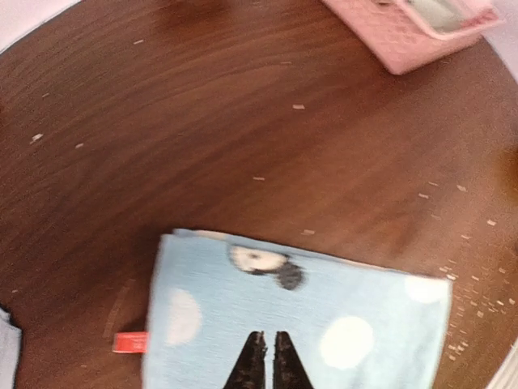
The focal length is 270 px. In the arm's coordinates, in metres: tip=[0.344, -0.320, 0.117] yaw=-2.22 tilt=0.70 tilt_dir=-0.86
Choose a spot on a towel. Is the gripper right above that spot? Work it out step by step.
Towel: pixel (366, 327)
Where the gripper would land: (244, 309)
Error right in the picture ≈ 0.101 m
Error up in the picture ≈ -0.022 m
Picture right, in the arm's axes = (cos(yaw), sin(yaw)) = (cos(-2.22), sin(-2.22)) = (-0.605, -0.797)
Picture up, in the arm's axes = (-sin(yaw), cos(yaw)) = (0.797, -0.605)
Move = error right × picture right + error up × picture up = 0.101 × (-0.605, -0.797) + (-0.022) × (0.797, -0.605) = (-0.079, -0.067) m
Target = tip + move = (0.344, -0.320) + (-0.079, -0.067) = (0.265, -0.387) m
Distance to move = √((-0.079)² + (-0.067)²) = 0.104 m
Lined up (within 0.02 m)? 0.104 ≥ 0.02, so no
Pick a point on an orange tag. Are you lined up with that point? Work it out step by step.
Orange tag: pixel (128, 342)
Where the gripper would land: (244, 309)
Error right in the picture ≈ -0.091 m
Error up in the picture ≈ -0.033 m
Picture right, in the arm's axes = (cos(yaw), sin(yaw)) = (cos(-2.22), sin(-2.22)) = (-0.605, -0.797)
Picture up, in the arm's axes = (-sin(yaw), cos(yaw)) = (0.797, -0.605)
Move = error right × picture right + error up × picture up = -0.091 × (-0.605, -0.797) + (-0.033) × (0.797, -0.605) = (0.029, 0.092) m
Target = tip + move = (0.344, -0.320) + (0.029, 0.092) = (0.373, -0.228) m
Distance to move = √(0.029² + 0.092²) = 0.096 m
Lined up (within 0.02 m)? 0.096 ≥ 0.02, so no
